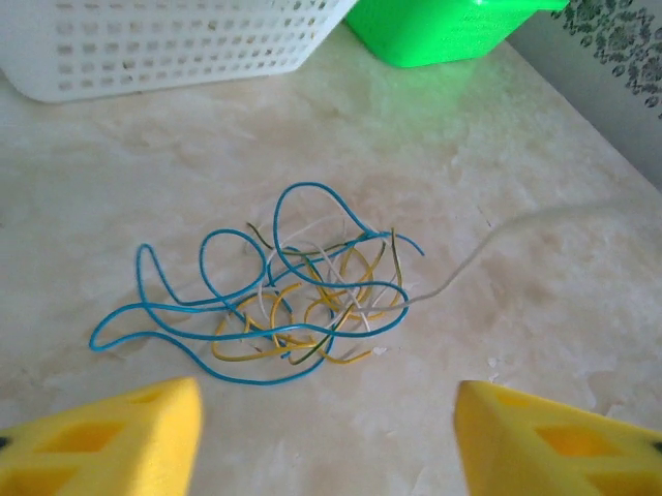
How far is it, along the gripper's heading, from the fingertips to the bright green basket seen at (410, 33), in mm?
Looks like 331 mm.
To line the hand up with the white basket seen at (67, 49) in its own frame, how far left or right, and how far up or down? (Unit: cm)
In the tool frame, pointing the fingers straight at the white basket seen at (67, 49) calls for a shift of 12.2 cm left and 7.4 cm up.
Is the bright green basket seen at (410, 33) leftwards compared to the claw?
no
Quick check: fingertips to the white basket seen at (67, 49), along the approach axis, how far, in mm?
The white basket seen at (67, 49) is 140 mm ahead.
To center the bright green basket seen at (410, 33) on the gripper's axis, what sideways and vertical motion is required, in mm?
To line the gripper up with the bright green basket seen at (410, 33) in its own frame, it should move 72 mm right and 88 mm up.
